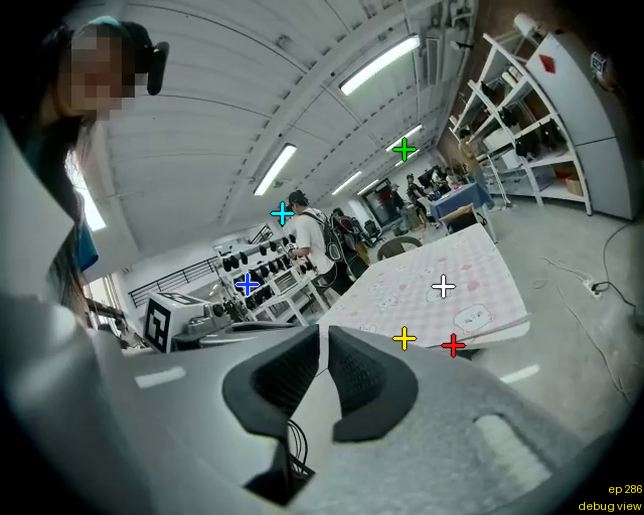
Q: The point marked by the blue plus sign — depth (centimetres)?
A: 269
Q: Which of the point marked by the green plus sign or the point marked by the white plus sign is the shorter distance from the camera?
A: point marked by the white plus sign
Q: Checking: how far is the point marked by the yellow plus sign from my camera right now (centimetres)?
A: 32
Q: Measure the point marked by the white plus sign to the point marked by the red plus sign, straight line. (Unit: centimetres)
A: 23
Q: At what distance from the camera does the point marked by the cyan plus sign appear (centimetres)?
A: 459
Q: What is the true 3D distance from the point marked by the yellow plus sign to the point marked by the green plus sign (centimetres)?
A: 627
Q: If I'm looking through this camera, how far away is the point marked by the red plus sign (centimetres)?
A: 21
